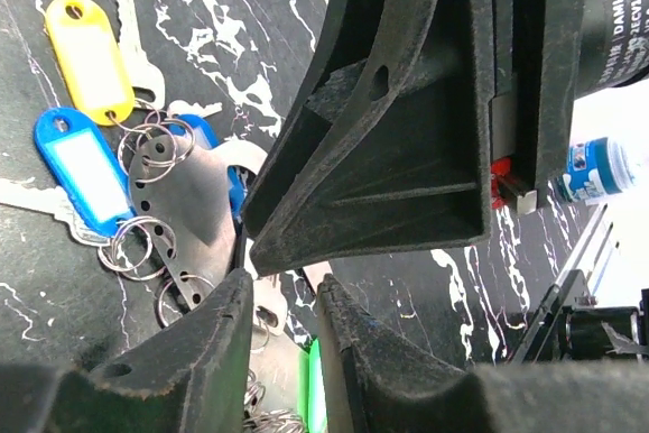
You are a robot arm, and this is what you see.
Query: A scan reads the image's pixels row by row starting from the top. Which does it reach first, the yellow key near (76, 20) or the blue-tagged key near (70, 141)?
Result: the yellow key
Query: In photo terms, if a rope tied to the yellow key near (76, 20) is pulled leftwards, does the yellow key near (76, 20) move away from the centre or toward the centre?
Result: away from the centre
